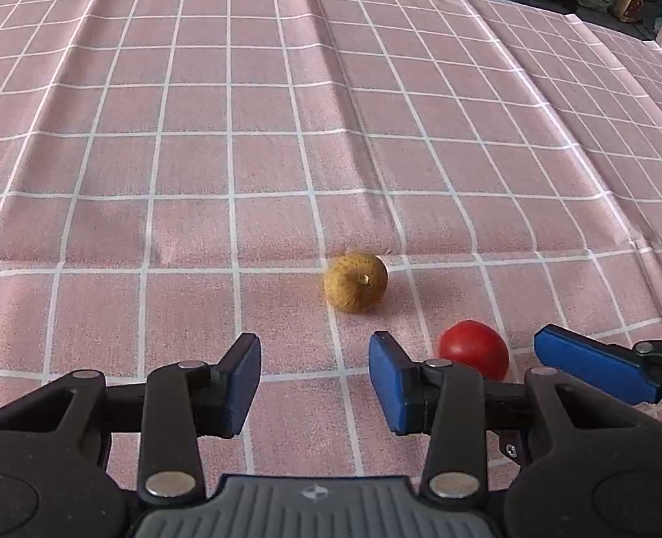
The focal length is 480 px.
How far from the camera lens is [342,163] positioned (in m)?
0.250

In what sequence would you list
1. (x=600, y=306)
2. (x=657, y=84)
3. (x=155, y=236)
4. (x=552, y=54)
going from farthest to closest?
(x=657, y=84)
(x=552, y=54)
(x=600, y=306)
(x=155, y=236)

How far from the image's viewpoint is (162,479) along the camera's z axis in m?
0.063

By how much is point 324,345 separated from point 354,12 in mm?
297

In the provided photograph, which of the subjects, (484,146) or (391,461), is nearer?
(391,461)

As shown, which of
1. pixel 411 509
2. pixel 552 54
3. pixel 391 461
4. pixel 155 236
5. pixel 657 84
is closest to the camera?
pixel 411 509

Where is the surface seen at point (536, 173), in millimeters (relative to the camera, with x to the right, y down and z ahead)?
(130, -58, 281)

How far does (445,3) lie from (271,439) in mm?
422

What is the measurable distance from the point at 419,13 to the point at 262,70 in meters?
0.187

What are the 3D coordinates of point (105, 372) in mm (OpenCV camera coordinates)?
(-84, 41, 166)

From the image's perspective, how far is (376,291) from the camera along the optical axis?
0.191 meters

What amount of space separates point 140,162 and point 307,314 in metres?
0.117

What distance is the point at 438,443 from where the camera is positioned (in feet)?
0.243

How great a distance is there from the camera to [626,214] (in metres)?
0.268

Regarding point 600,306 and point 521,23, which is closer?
point 600,306

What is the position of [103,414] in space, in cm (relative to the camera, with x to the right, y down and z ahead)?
(-4.4, 2.9, 8.5)

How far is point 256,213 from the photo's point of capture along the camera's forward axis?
0.222 metres

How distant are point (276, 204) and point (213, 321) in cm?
6.8

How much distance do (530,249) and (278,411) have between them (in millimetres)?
157

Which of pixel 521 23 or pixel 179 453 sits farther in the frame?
pixel 521 23

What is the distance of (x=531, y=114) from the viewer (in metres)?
0.322

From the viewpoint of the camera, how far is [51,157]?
21.8 cm

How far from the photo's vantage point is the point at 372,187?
0.796 ft
